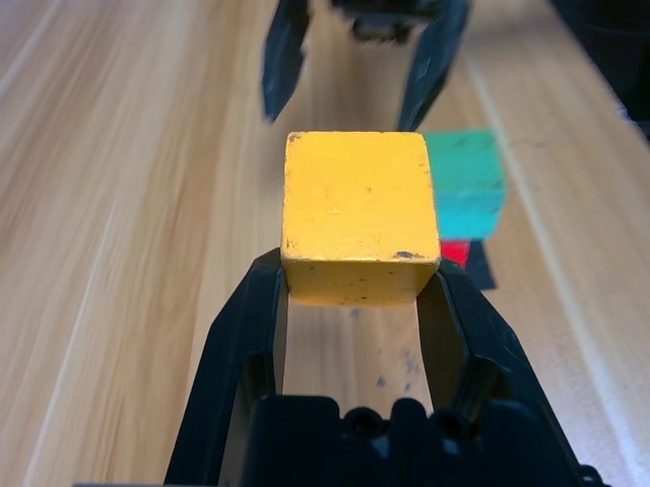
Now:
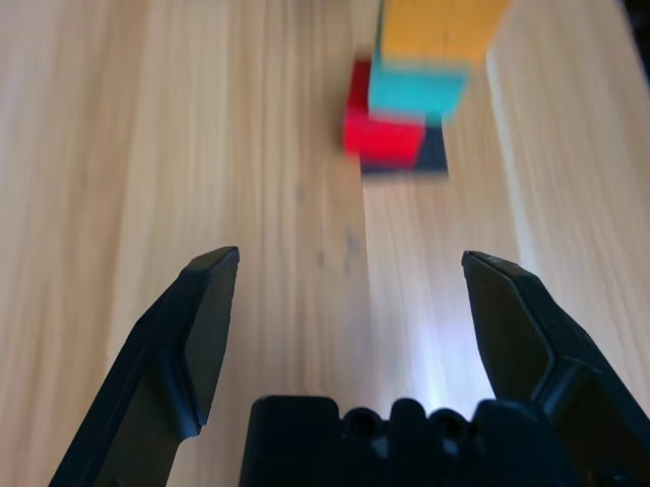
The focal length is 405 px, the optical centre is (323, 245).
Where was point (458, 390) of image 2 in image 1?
out of view
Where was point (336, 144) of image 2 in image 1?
hidden
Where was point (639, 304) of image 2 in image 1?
out of view
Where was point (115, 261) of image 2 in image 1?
hidden
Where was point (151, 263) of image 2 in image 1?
hidden
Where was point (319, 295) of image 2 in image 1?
hidden
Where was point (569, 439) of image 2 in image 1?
on the gripper
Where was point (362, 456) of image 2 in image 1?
on the gripper
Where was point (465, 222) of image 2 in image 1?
hidden
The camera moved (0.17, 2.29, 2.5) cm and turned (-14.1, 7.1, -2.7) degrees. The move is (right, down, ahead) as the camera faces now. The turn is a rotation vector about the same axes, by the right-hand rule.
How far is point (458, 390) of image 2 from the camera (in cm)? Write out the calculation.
In image 1: out of view, so can't triangulate
Estimated depth ≈ 18.6 cm
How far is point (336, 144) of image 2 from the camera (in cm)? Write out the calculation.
In image 1: hidden, so can't triangulate
Estimated depth ≈ 23.3 cm
